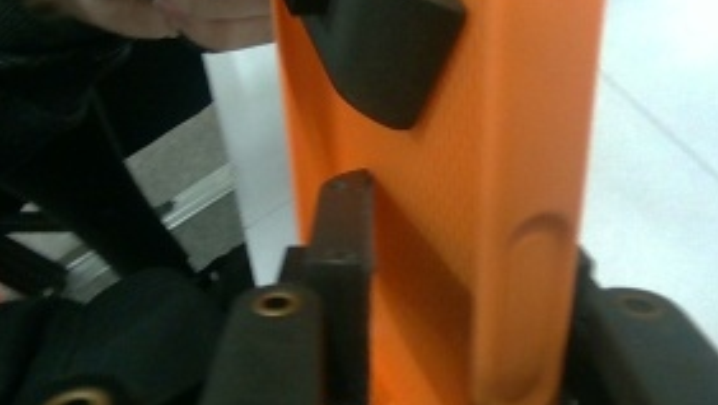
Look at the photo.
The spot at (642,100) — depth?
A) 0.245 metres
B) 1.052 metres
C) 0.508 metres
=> A
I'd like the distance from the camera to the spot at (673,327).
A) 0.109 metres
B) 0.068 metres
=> B
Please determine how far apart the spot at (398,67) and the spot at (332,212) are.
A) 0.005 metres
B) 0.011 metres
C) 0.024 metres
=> C
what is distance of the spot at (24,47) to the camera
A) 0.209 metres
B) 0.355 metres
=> A
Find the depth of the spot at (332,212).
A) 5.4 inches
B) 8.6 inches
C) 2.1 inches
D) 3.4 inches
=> D
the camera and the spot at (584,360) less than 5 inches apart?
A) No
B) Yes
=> B
